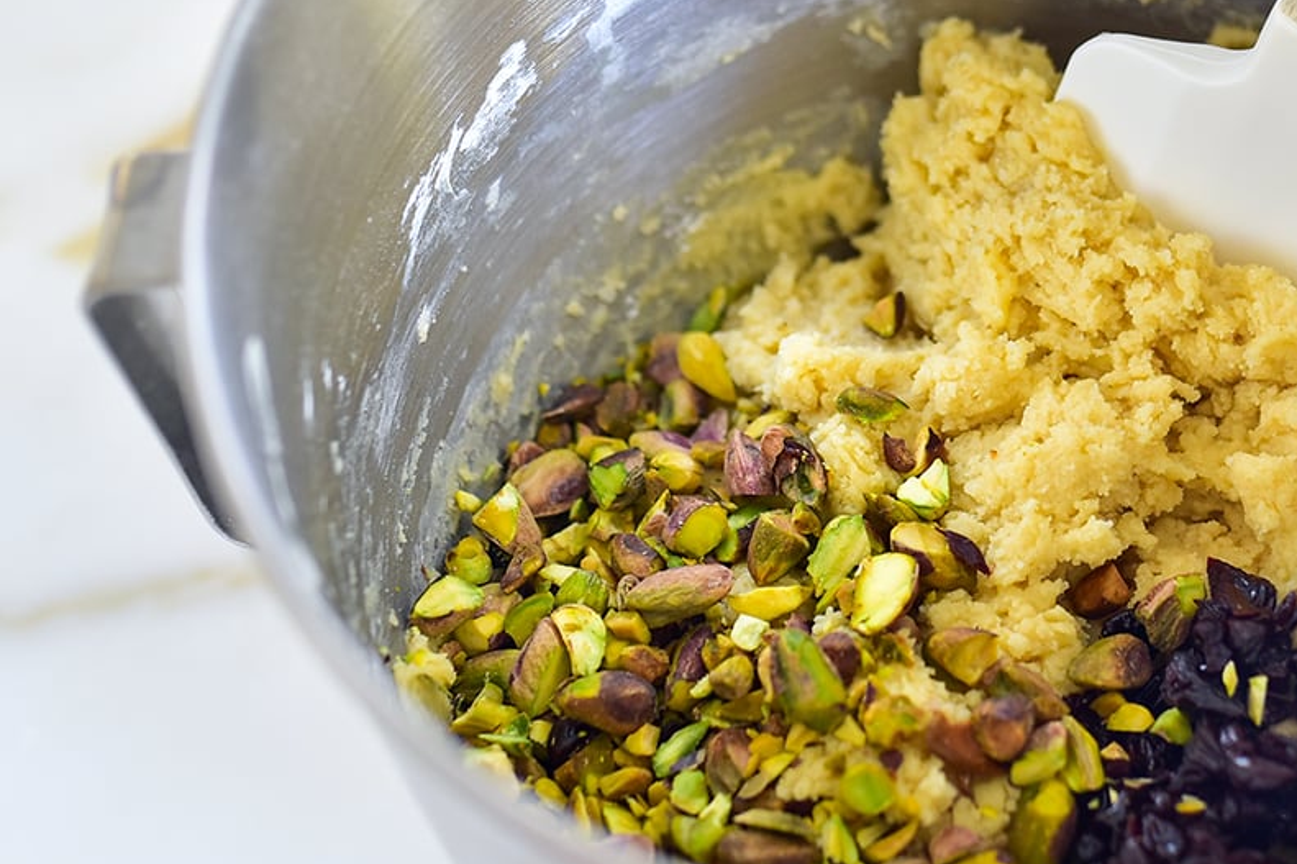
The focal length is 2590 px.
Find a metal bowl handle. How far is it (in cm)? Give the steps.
Pixel: (150, 302)
Edge pixels: (127, 159), (225, 535)
Span in the image = √((225 - 127)² + (535 - 159)²) = 389 px
Real span ≈ 4.6 cm
Distance = focal length · real span / span in the image = 2590 · 4.6 / 389 = 30.6 cm
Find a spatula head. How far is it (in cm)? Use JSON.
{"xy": [1271, 164], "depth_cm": 37.5}
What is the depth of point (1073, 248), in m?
0.379
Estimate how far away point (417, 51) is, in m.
0.354
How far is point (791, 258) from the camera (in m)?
0.426
